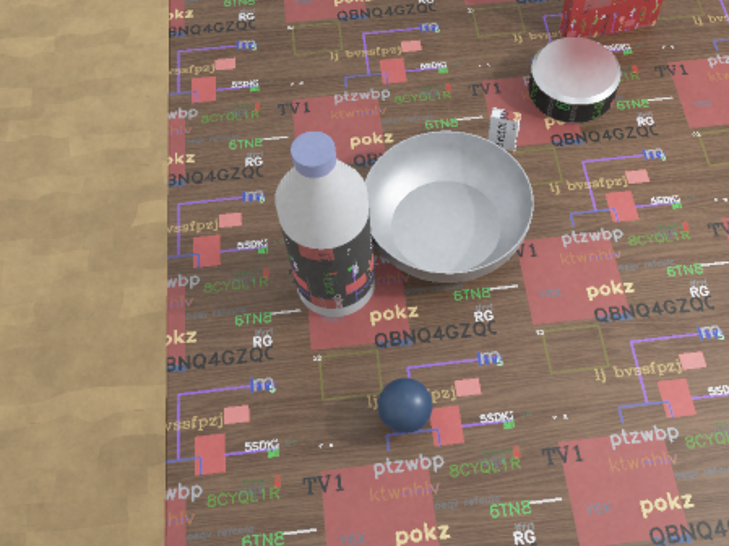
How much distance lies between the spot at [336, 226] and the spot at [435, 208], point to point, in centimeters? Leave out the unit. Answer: 18.2
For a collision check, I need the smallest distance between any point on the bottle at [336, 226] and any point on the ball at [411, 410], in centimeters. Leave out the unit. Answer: 8.2
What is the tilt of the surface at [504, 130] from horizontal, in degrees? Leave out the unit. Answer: 90
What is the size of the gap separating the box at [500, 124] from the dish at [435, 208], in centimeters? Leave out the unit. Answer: 1.8
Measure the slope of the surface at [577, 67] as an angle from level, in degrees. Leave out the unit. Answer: 0
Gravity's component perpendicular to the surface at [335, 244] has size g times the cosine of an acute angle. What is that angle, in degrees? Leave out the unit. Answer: 90
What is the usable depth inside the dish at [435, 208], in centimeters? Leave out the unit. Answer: 4.1
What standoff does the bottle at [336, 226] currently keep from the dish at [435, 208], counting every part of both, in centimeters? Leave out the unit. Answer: 0.4
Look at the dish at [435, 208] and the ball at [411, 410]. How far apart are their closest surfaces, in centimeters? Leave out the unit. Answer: 8.9
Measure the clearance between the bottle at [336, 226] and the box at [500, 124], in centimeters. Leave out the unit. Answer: 16.0
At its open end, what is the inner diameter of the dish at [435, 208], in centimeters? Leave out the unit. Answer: 14.5
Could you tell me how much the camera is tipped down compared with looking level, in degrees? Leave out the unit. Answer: 60
